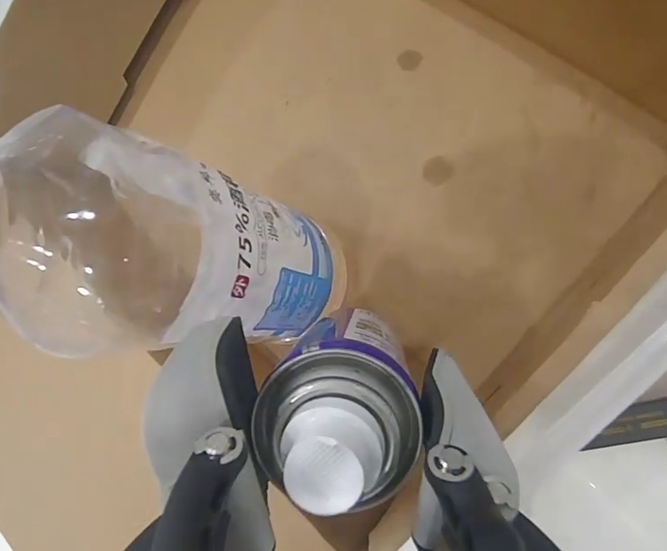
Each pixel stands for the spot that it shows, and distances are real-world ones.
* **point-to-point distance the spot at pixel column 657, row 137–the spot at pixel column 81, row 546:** 0.395 meters.
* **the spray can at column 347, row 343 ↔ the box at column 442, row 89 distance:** 0.159 meters.
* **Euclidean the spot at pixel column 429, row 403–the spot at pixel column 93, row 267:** 0.093 meters.
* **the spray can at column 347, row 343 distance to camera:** 0.114 meters.
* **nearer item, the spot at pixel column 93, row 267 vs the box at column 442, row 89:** The spot at pixel column 93, row 267.
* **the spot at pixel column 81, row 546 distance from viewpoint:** 0.254 meters.
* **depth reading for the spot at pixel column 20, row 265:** 0.094 meters.
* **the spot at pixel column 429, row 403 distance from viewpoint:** 0.115 meters.
